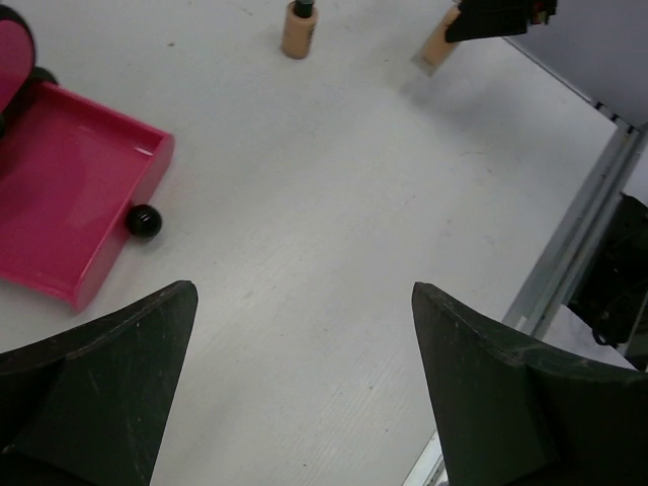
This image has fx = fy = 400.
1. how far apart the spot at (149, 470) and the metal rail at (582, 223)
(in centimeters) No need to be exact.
That's roughly 54 centimeters.
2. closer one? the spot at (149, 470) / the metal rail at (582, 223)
The spot at (149, 470), it seems.
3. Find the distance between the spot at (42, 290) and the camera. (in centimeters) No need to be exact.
Looks like 30 centimeters.
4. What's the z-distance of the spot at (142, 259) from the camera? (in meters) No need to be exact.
I'd say 0.36 meters.
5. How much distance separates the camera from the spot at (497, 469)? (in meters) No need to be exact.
It's roughly 0.08 meters from the lens.
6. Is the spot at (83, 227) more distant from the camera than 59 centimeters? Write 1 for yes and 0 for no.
0
